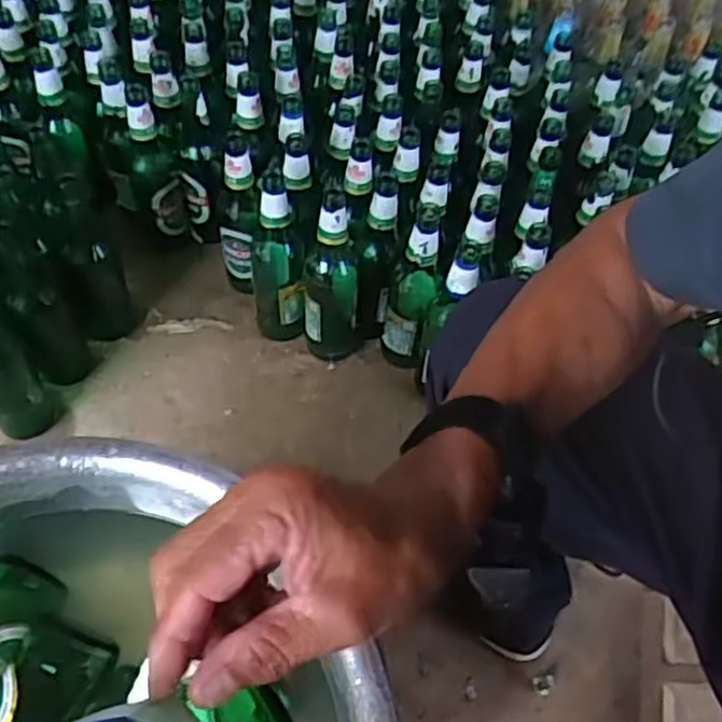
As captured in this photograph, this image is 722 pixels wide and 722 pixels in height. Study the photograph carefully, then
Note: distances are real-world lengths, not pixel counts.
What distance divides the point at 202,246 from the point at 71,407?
1.087 feet

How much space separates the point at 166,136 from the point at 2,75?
0.233 meters

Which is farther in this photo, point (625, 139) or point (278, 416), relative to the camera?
point (625, 139)

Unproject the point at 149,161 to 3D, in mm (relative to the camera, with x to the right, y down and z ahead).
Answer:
(-293, -277, 1042)

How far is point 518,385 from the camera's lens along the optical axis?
37.2cm

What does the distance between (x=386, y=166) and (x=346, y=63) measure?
0.173m

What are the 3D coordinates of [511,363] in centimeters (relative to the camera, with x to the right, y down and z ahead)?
(7.7, 0.1, 38.3)

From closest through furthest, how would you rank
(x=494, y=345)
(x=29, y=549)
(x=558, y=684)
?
(x=494, y=345)
(x=29, y=549)
(x=558, y=684)

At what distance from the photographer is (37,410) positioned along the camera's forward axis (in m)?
0.956

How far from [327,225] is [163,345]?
1.051ft

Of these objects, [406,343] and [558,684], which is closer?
[558,684]

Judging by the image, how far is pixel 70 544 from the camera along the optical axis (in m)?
0.610

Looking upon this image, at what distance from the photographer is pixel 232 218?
1011mm

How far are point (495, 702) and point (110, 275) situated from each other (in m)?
0.751

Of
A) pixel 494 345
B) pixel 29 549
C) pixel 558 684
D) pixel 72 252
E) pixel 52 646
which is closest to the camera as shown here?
pixel 494 345

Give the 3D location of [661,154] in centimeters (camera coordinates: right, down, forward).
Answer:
(41.9, -28.8, 105.0)

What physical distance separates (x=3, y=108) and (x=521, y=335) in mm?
975

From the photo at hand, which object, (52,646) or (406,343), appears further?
(406,343)

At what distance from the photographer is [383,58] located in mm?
1111

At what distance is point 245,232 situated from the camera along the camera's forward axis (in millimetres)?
1009

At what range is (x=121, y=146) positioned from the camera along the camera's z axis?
109.0 cm

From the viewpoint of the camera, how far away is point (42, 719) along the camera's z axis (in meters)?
0.515

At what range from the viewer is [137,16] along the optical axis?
1.087m
